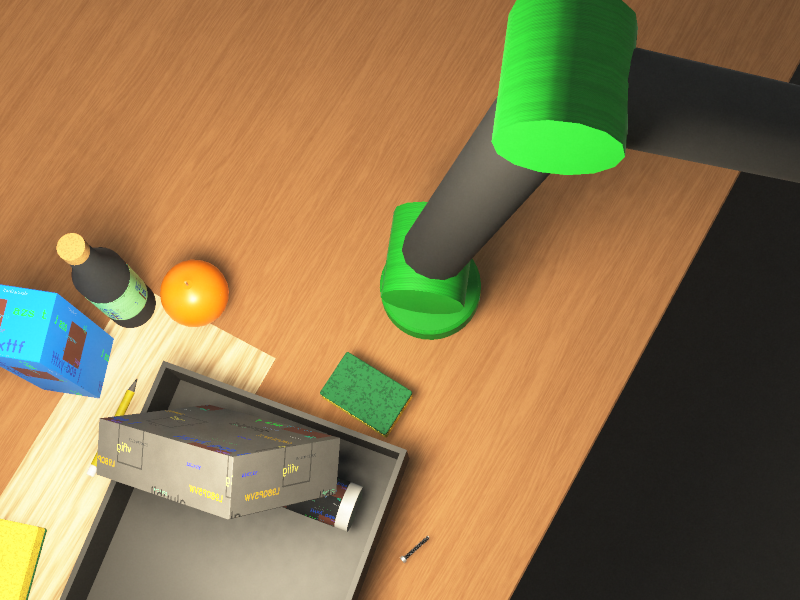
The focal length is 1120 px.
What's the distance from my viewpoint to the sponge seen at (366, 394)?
4.3 ft
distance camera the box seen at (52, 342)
3.9 ft
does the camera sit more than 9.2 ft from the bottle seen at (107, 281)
No
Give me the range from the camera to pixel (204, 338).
4.5 ft
